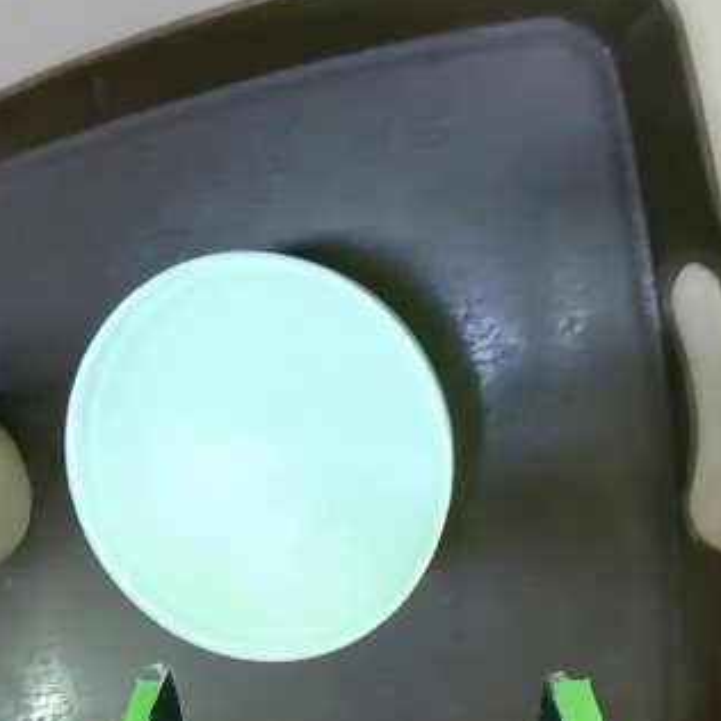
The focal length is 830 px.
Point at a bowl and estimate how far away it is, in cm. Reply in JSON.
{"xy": [258, 480], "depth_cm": 27.0}
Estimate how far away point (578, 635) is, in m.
0.269
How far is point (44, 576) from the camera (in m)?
0.323
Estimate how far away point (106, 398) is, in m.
0.236
